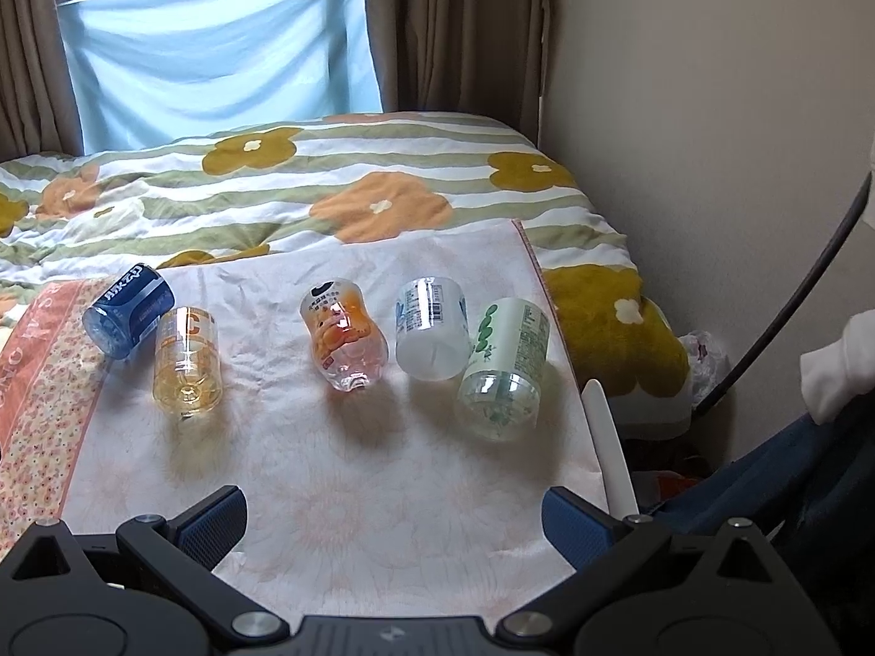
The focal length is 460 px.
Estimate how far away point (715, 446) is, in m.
0.75
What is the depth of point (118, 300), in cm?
38.7
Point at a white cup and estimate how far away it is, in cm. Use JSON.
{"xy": [434, 345], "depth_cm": 36.4}
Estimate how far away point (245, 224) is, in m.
0.88
